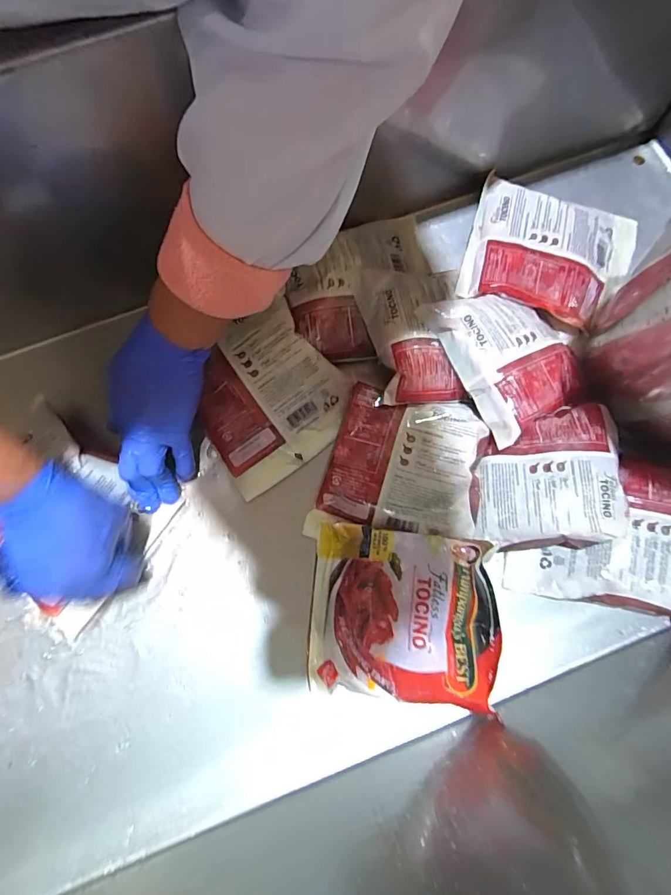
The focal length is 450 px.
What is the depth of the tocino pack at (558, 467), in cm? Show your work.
Opposite edges: (470, 490), (624, 491)
Real size ~ 13.0 cm
Apparent size = sqrt((624 - 470)**2 + (491 - 490)**2) = 154 px
Depth = focal length * real size / apparent size = 450 * 13.0 / 154 = 38.0 cm
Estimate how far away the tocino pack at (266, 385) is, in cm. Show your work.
Opposite edges: (221, 459), (341, 371)
Real size ~ 14.1 cm
Apparent size = sqrt((341 - 221)**2 + (459 - 371)**2) = 149 px
Depth = focal length * real size / apparent size = 450 * 14.1 / 149 = 42.6 cm
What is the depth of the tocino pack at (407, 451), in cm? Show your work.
Opposite edges: (303, 526), (474, 525)
Real size ~ 15.5 cm
Apparent size = sqrt((474 - 303)**2 + (526 - 525)**2) = 171 px
Depth = focal length * real size / apparent size = 450 * 15.5 / 171 = 40.8 cm
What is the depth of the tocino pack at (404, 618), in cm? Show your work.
Opposite edges: (311, 605), (502, 634)
Real size ~ 16.3 cm
Apparent size = sqrt((502 - 311)**2 + (634 - 605)**2) = 193 px
Depth = focal length * real size / apparent size = 450 * 16.3 / 193 = 38.0 cm
